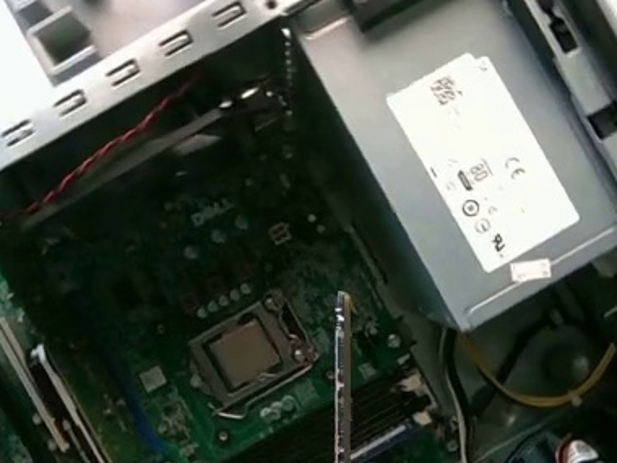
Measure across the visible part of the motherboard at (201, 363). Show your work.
Actual size ≈ 24.5 cm
Edges: (8, 454), (376, 282)
Apparent size = √((376 - 8)² + (454 - 282)²) = 406 px
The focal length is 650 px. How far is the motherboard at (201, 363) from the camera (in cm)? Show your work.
Depth = focal length × actual size / apparent size = 650 × 24.5 / 406 = 39.2 cm
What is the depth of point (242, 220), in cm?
38.1
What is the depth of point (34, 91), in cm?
40.0
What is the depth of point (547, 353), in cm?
40.1
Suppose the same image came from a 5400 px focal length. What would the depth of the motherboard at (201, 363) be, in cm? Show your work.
Depth = focal length × actual size / apparent size = 5400 × 24.5 / 406 = 325.9 cm
